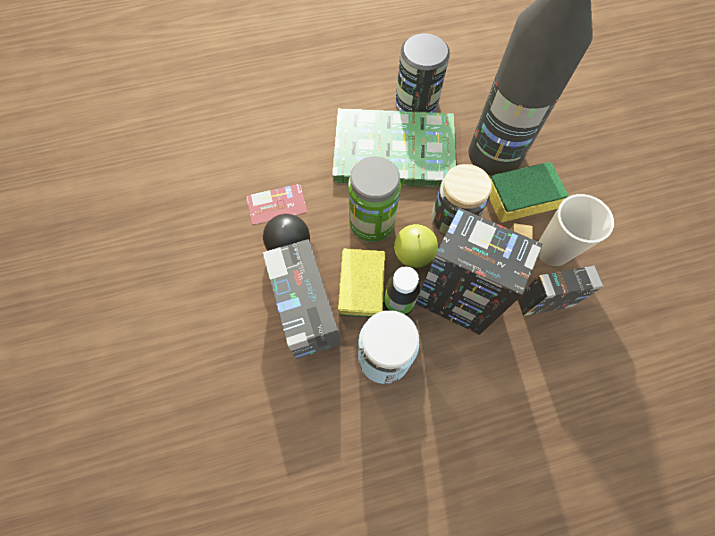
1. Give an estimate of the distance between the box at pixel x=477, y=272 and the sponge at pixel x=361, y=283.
191 mm.
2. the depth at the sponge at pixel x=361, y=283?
611 mm.
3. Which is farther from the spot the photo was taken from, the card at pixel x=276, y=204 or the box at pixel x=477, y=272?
The card.
